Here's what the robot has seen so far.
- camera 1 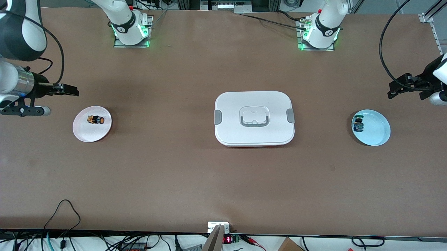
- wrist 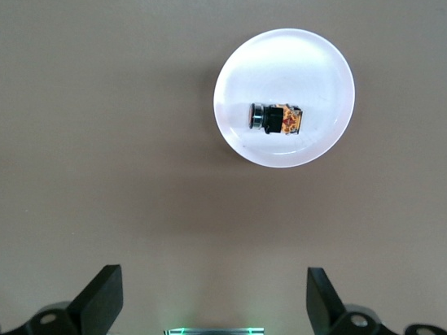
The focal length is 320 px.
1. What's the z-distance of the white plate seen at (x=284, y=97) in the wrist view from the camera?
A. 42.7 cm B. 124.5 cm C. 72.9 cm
A
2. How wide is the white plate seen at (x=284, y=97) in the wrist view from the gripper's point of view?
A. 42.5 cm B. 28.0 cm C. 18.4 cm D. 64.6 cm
C
